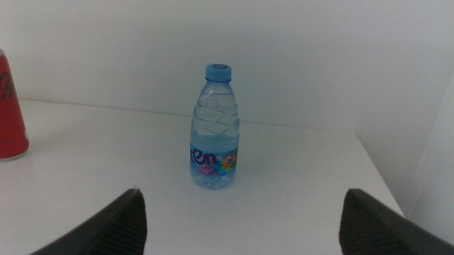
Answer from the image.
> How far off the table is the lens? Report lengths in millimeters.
Around 269 mm.
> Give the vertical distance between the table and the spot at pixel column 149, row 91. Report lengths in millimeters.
Around 41 mm.
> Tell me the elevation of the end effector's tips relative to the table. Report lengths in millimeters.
Around 191 mm.
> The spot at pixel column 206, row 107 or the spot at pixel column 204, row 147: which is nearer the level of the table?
The spot at pixel column 204, row 147.
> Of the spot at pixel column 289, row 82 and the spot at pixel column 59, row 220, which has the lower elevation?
The spot at pixel column 59, row 220.
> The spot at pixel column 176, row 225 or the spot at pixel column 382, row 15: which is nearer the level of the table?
The spot at pixel column 176, row 225.
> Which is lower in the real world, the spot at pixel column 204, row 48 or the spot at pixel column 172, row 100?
The spot at pixel column 172, row 100.
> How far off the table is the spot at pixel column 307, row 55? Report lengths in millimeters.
Around 151 mm.
